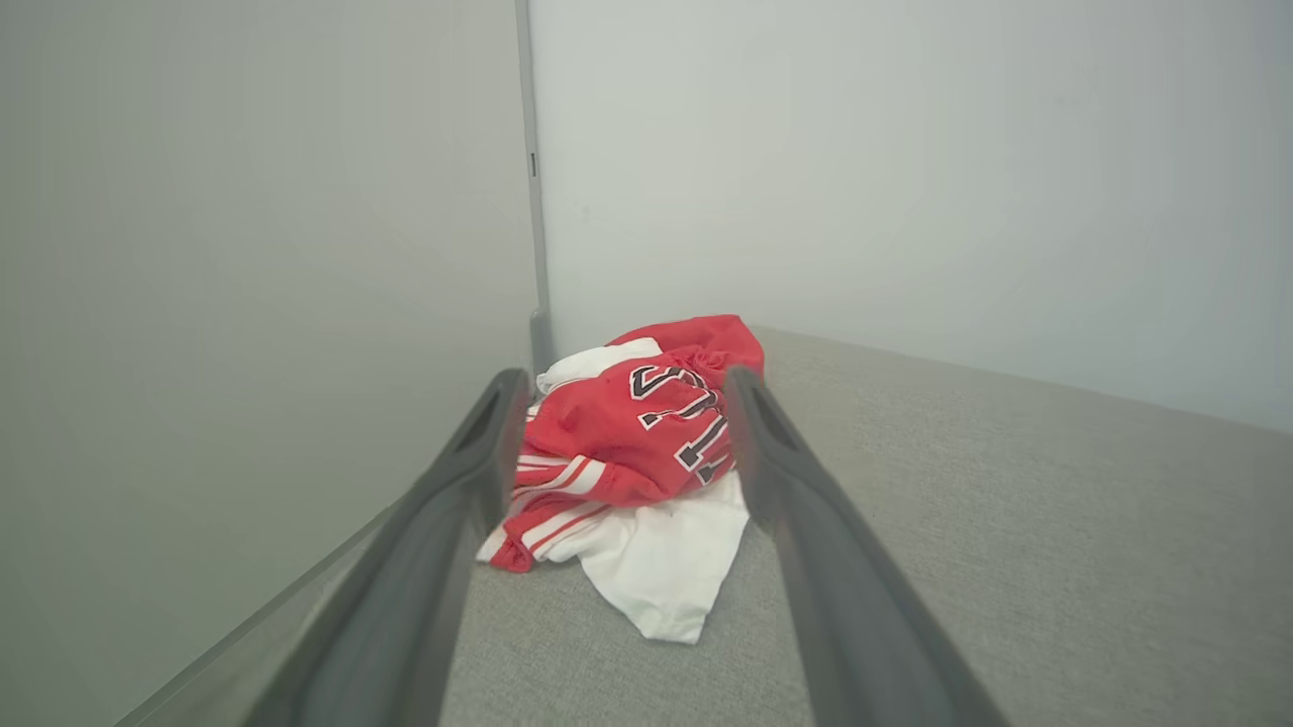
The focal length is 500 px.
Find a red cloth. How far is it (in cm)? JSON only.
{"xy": [626, 445], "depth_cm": 28.8}
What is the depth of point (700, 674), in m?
0.22
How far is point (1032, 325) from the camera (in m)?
0.59
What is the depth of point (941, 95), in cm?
54.9
